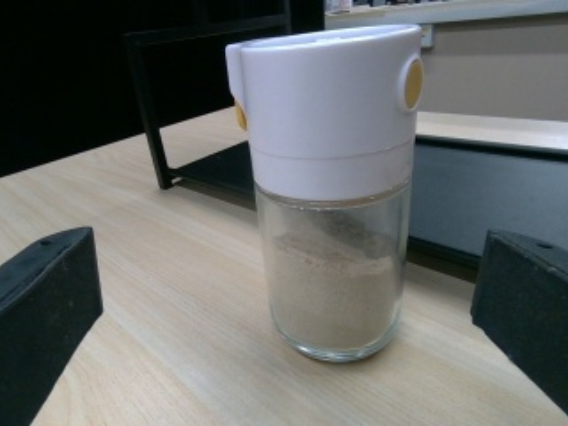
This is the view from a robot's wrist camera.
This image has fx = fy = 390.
### Along the viewing direction, how far away is the spot at pixel 526,102?
4.7 ft.

### ok so the spot at pixel 112,238 and the spot at pixel 483,20, which one is further away from the camera in this shot
The spot at pixel 483,20.

### From the camera, how far is the spot at pixel 542,87?
4.6 ft.

### The spot at pixel 524,107 and the spot at pixel 561,268: which of them is farther from the lens?
The spot at pixel 524,107.

### How far into the scene is the spot at pixel 533,82, counting from the camera?
4.6 ft.

